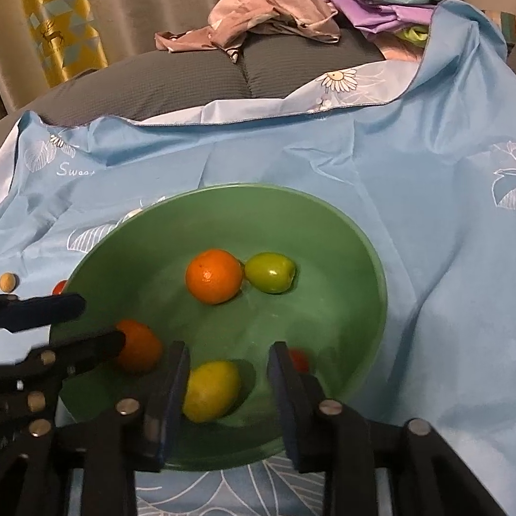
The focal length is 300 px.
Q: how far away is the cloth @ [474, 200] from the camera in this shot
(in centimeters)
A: It's roughly 27.8 cm from the lens.
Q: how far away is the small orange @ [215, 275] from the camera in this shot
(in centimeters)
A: It's roughly 22.8 cm from the lens.
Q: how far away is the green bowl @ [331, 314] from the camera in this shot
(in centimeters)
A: It's roughly 21.0 cm from the lens.
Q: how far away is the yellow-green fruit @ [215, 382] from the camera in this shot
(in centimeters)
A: It's roughly 16.9 cm from the lens.
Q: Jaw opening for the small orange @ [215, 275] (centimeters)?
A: That'd be about 4.5 cm.
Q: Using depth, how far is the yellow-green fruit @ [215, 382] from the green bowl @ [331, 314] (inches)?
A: Close to 3.9 in.
